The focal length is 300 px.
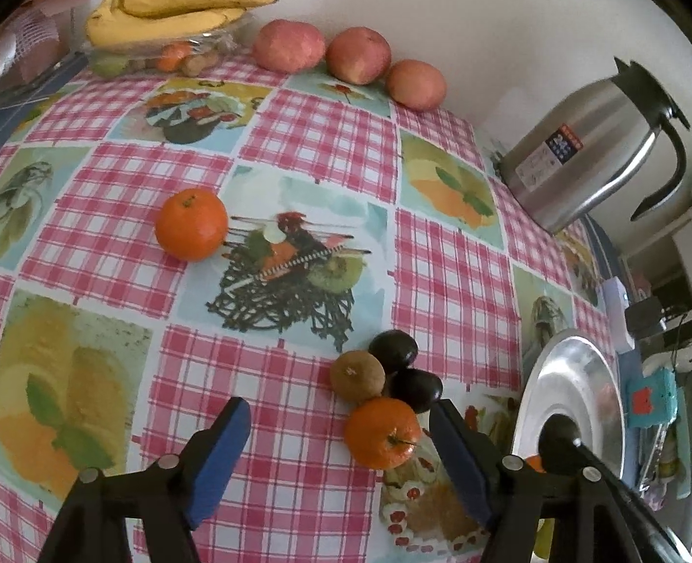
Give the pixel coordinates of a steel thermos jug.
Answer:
(585, 148)

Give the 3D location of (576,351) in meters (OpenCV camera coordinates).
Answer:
(0.211, 0.055, 0.207)

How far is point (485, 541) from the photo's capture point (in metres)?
0.13

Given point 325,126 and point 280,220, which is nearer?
point 280,220

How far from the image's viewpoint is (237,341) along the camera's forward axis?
0.14 metres

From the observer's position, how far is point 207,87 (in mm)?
221

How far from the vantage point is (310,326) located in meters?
0.16

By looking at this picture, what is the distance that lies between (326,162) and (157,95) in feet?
0.59

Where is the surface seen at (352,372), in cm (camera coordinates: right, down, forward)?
(0.3, 4.1, 13.1)

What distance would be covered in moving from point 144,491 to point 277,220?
0.16 metres

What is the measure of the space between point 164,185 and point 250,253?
0.08 metres

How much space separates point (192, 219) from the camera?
0.13 meters

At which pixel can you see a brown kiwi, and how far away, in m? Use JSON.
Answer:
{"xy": [357, 375], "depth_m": 0.132}

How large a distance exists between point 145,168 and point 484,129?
43.4 centimetres

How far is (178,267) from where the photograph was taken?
145 millimetres

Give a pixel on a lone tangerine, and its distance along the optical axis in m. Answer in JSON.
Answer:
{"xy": [191, 223], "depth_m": 0.128}

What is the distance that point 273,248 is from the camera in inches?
6.68

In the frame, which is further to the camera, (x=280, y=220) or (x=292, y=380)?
(x=280, y=220)

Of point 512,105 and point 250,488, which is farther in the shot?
point 512,105

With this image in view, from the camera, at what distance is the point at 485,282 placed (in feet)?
0.73
